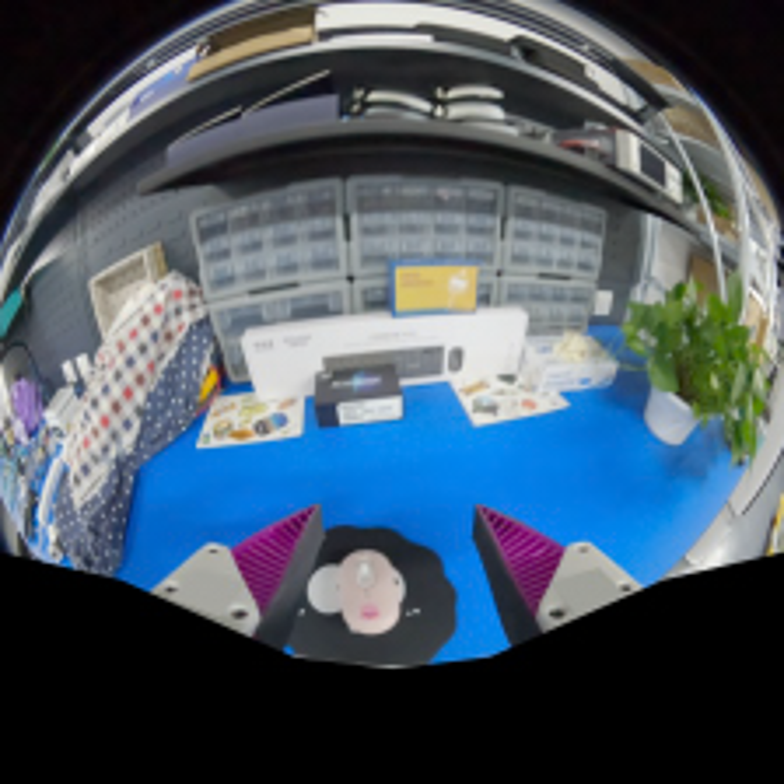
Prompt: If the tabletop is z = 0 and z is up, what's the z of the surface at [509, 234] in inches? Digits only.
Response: 11.3

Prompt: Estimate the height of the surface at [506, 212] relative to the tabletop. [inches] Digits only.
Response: 13.0

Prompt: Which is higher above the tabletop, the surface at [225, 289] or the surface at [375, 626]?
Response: surface at [225, 289]

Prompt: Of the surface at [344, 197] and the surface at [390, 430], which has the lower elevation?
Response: surface at [390, 430]

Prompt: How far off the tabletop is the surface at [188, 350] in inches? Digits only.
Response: 5.2

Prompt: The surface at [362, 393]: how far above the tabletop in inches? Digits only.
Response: 2.0

